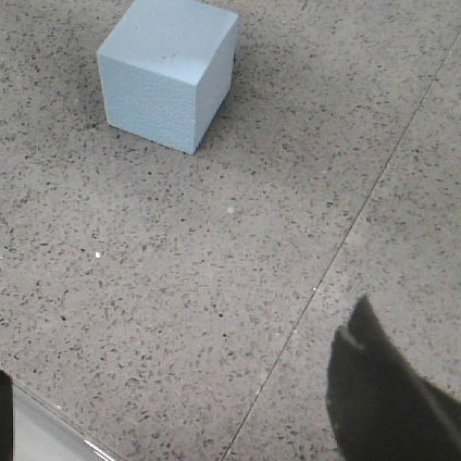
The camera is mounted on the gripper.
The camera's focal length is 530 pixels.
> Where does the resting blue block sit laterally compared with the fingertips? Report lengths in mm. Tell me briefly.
About 3 millimeters to the right.
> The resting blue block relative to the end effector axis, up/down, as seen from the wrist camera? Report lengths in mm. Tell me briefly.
Go 52 millimeters up.
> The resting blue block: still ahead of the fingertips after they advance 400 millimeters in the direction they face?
No
